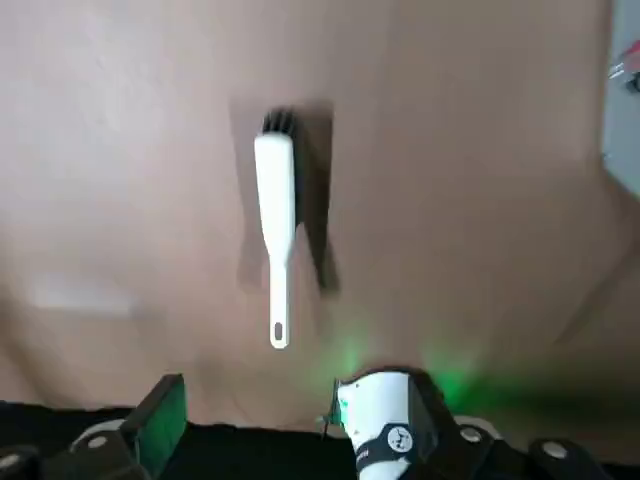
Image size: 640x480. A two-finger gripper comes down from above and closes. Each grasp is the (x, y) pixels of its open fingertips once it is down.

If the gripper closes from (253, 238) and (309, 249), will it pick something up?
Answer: Yes

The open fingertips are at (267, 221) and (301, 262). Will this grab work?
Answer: No

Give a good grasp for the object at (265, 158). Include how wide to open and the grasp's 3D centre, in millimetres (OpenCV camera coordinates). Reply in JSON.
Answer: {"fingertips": [[262, 239], [304, 241]], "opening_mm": 53, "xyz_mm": [-47, -1, 483]}

